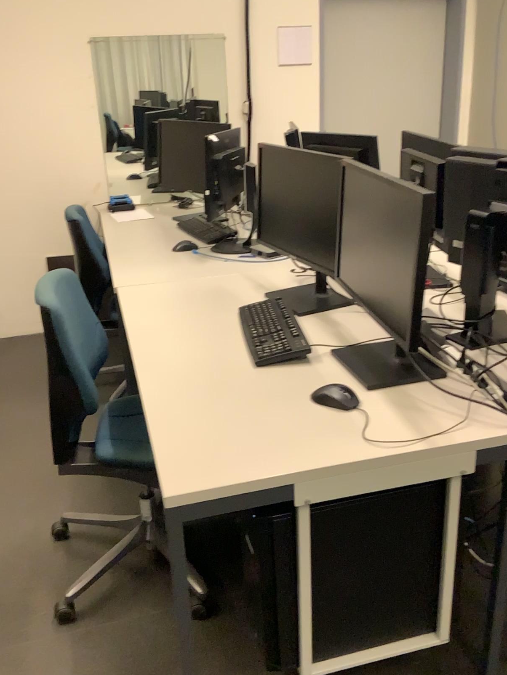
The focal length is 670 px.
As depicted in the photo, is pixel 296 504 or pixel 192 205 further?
pixel 192 205

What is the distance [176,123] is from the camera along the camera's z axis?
3.57 meters

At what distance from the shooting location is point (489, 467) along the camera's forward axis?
1530mm

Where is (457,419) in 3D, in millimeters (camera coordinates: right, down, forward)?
(460, 185, 1517)

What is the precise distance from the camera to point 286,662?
1.60m

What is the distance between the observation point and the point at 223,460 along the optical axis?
1407 millimetres

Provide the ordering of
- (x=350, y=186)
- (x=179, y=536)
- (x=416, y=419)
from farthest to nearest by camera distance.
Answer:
(x=350, y=186) > (x=416, y=419) > (x=179, y=536)

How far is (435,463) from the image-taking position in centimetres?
145

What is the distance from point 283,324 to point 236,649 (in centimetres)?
91

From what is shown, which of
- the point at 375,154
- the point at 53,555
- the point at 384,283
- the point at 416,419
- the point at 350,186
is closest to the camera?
the point at 416,419

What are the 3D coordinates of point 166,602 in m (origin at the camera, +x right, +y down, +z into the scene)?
(-0.26, 0.79, 2.04)

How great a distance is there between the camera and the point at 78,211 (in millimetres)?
3389

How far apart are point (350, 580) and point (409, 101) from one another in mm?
3704

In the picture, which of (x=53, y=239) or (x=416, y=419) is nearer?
(x=416, y=419)

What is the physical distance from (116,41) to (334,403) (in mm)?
2940

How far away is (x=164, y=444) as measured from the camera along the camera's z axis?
149 cm

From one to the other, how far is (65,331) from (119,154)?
2.24 metres

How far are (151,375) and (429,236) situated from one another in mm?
828

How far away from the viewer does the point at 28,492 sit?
8.43 ft

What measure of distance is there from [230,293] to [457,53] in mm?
2831

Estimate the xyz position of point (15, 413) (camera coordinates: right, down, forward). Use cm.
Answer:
(-112, 36, 319)

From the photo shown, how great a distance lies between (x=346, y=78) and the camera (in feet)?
14.1

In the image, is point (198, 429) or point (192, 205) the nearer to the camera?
point (198, 429)
